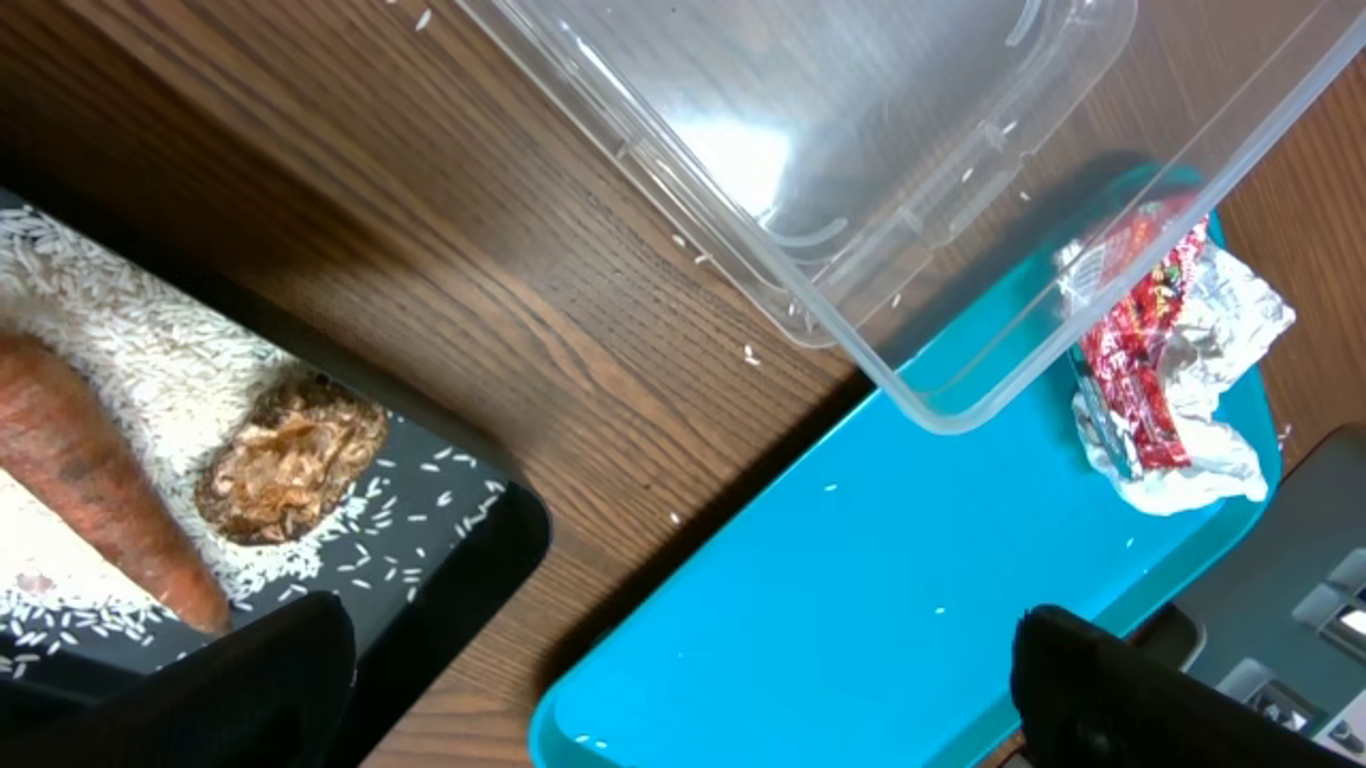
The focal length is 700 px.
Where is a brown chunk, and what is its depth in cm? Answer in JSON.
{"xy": [306, 444], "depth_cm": 21.8}
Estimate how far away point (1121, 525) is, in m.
0.420
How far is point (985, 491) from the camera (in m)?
0.366
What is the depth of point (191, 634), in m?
0.255
